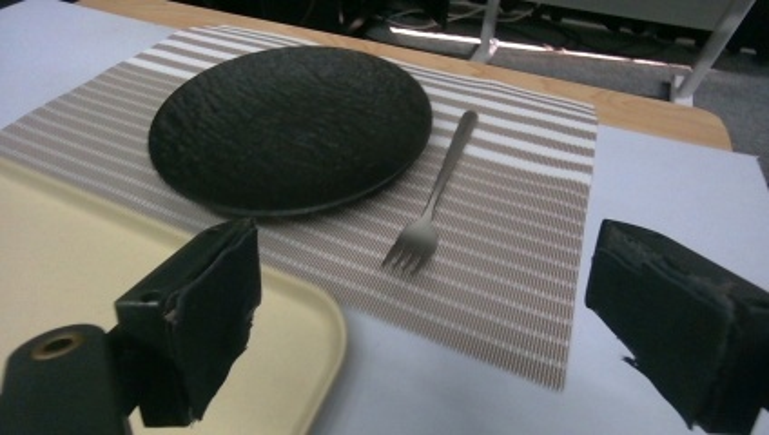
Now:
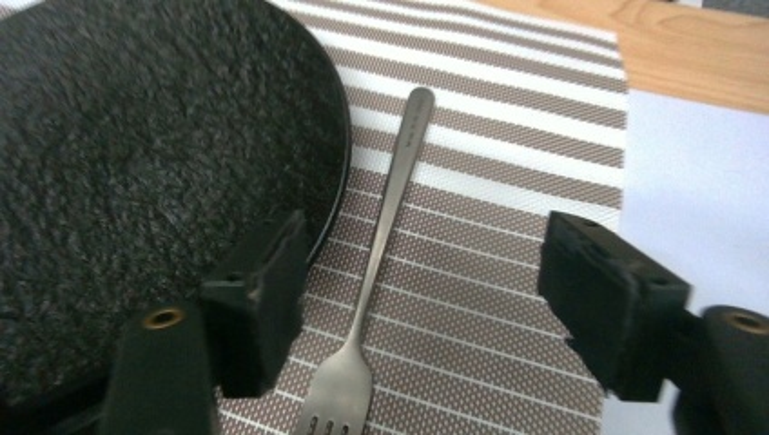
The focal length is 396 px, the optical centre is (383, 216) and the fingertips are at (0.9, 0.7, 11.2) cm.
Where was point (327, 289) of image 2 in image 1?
[409, 194]
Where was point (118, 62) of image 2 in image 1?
[298, 82]
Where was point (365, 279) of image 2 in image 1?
[434, 192]
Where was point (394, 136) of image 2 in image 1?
[453, 132]
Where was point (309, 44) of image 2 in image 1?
[408, 79]
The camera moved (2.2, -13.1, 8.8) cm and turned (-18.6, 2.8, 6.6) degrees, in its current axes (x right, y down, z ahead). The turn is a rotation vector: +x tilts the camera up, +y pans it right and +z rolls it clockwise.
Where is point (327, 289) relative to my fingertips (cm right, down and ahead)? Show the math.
Match in image 1: (409, 194)
Lens distortion: small
Without the rotation = (409, 194) rotated by (18.6, -2.8, -6.6) degrees = (380, 56)
Disparity in y = 56 - 289 = -233 px
Pixels from centre = 56 - 216 = -160 px
Depth = (focal length * move down - pixels from centre * move ahead) / disparity = (396 * (-13.1) - (-160) * 8.8) / (-233) = (-5187.6 - (-1408)) / (-233) = -3779.6 / (-233) = 16.2 cm
Right of the camera = (x - centre x) * depth / focal length = (327 - 383) * 16.2 / 396 = -2.3 cm
Down from the camera = (y - centre y) * depth / focal length = (289 - 216) * 16.2 / 396 = 3.0 cm
From the fingertips = (right, down, depth) - fingertips = (-2.3, 3.0, 16.2) - (0.9, 0.7, 11.2) = (-3.2, 2.3, 5.0) cm
Would closing now pinch that exact spot? no
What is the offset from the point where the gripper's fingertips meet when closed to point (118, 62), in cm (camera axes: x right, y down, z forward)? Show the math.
Match in image 1: (298, 82)
Lens distortion: small
Without the rotation = (298, 82) rotated by (18.6, -2.8, -6.6) degrees = (233, -73)
Disparity in y = -73 - 62 = -135 px
Pixels from centre = -73 - 216 = -289 px
Depth = (focal length * move down - pixels from centre * move ahead) / disparity = (396 * (-13.1) - (-289) * 8.8) / (-135) = (-5187.6 - (-2543.2)) / (-135) = -2644.4 / (-135) = 19.6 cm
Right of the camera ≈ -13.3 cm
Down from the camera ≈ -7.7 cm
From the fingertips = (right, down, depth) - fingertips = (-13.3, -7.7, 19.6) - (0.9, 0.7, 11.2) = (-14.2, -8.4, 8.4) cm
Would closing now pinch that exact spot? no
